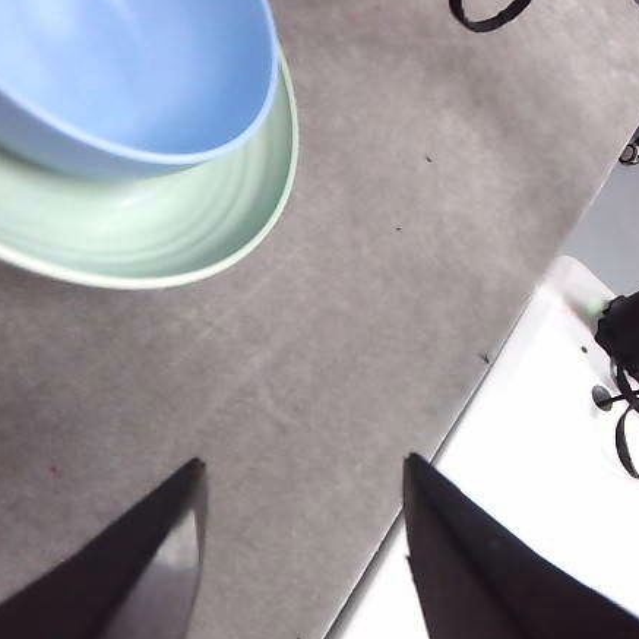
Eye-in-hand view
the blue bowl located at (94, 51) L-R distance from jaws: 4.0 inches left
the green plate located at (120, 230) L-R distance from jaws: 3.6 inches left
end effector approach offset of the green plate located at (120, 230): 8.4 inches
the blue bowl located at (94, 51) forward distance from tips along the gripper's pointing direction: 9.1 inches
